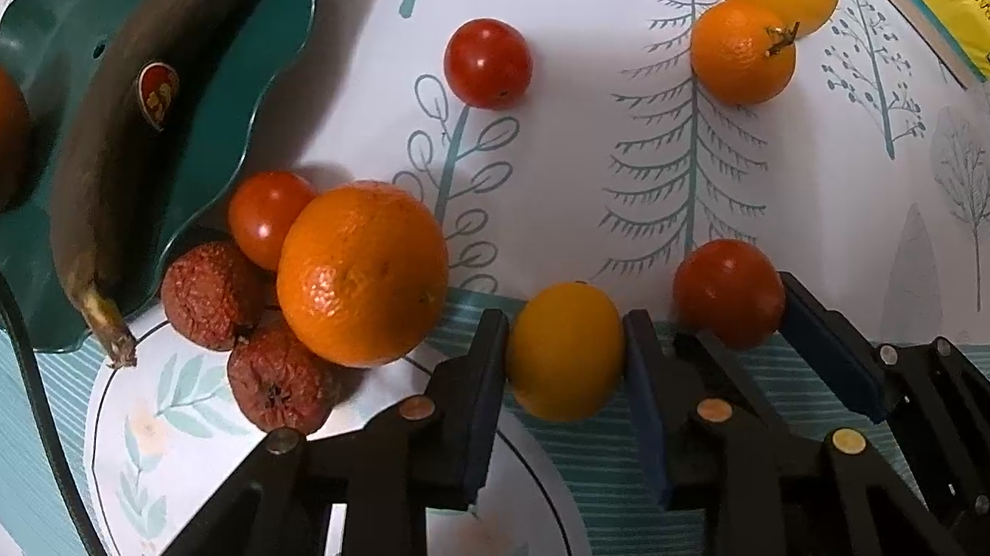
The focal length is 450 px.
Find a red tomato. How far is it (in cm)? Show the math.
Position in the image: (488, 58)
Endpoints: (444, 64), (531, 64)
Size in pixels = 531 - 444 = 87 px
Real size ≈ 2.6 cm
Distance from the camera = focal length · real size / size in pixels = 450 · 2.6 / 87 = 13.4 cm
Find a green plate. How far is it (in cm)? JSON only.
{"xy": [214, 138], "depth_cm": 10.9}
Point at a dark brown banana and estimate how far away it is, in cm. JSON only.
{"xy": [197, 8], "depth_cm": 10.3}
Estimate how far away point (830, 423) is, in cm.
14.3
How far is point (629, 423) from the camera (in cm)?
13.0
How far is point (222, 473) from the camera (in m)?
0.100
